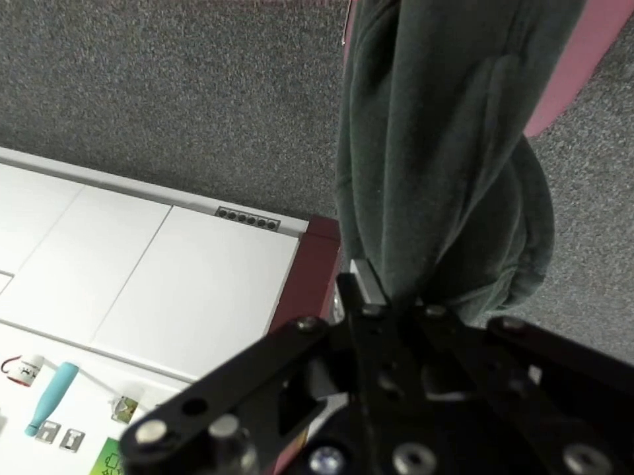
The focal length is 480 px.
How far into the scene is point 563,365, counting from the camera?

approx. 11 centimeters

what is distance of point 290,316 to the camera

approx. 186 centimeters

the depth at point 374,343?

approx. 11 centimeters

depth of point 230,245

approx. 202 centimeters

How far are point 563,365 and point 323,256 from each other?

approx. 190 centimeters

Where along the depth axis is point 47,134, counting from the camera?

approx. 214 centimeters

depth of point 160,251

approx. 198 centimeters

